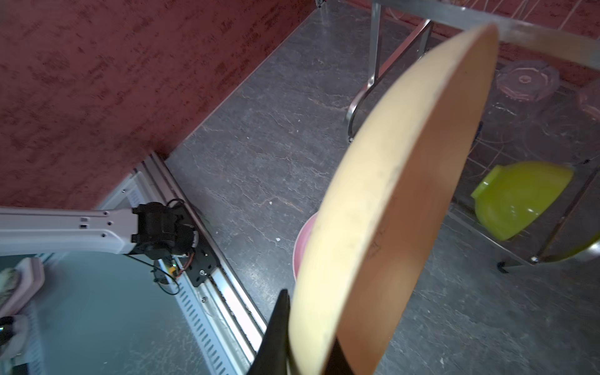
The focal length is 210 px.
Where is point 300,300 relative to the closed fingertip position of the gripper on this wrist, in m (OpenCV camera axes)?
(0.002, -0.018, -0.032)

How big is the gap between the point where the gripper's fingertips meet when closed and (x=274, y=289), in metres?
0.36

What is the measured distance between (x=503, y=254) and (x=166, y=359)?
65.3cm

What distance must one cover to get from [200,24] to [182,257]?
1.781 ft

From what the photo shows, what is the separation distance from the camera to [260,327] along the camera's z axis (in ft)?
1.33

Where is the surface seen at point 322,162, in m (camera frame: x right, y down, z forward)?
(0.061, -0.042, 0.489)

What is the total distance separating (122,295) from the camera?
1.658 ft

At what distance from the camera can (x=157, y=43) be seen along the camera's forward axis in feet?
1.65

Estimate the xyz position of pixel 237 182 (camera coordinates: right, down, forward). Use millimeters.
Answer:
(-147, 0, 532)

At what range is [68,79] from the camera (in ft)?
1.44

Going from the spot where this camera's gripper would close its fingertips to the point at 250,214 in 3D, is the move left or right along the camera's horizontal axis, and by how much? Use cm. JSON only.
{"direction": "left", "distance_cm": 10.6}

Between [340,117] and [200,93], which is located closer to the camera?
[340,117]

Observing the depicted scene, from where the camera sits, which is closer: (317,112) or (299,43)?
(317,112)

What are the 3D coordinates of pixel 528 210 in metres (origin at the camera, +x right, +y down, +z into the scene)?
(0.270, 0.030, 0.244)

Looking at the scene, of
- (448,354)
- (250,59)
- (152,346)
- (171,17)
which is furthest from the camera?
(250,59)

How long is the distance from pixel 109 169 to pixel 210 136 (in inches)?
11.59

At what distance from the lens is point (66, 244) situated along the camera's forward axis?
294mm

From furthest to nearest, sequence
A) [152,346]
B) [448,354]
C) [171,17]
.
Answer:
[171,17] > [152,346] > [448,354]

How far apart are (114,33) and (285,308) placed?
0.62m

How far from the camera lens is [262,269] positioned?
44.2cm

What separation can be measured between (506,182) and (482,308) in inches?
7.79

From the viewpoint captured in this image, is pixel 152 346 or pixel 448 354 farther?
pixel 152 346

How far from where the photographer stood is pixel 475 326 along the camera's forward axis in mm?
327

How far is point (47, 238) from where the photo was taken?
0.28 meters

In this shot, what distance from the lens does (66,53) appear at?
415 mm

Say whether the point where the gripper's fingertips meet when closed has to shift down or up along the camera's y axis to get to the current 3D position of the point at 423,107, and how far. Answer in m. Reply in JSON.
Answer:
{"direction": "up", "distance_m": 0.069}

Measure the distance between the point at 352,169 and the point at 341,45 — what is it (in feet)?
2.15
